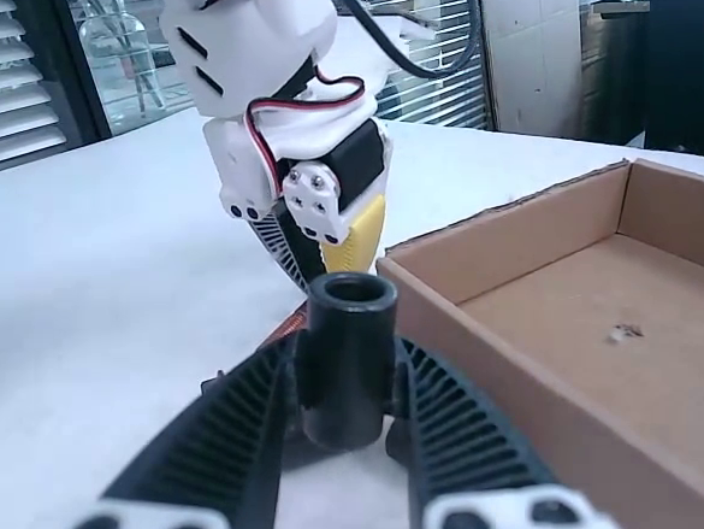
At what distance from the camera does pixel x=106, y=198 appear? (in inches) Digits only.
18.3

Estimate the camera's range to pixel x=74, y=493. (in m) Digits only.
0.191

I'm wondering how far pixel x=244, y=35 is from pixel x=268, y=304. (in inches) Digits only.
5.8

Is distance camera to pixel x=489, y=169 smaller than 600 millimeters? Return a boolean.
true

